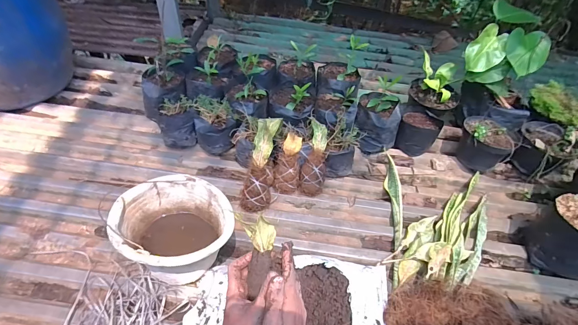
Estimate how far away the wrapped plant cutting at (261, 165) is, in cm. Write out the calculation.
Edge pixels: (266, 118), (254, 212)
Actual size ≈ 27.1 cm
Size in the image = √((266 − 254)² + (212 − 118)²) = 95 px
Focal length ≈ 310 px
Distance = focal length × actual size ÷ size in the image = 310 × 27.1 ÷ 95 = 88.4 cm
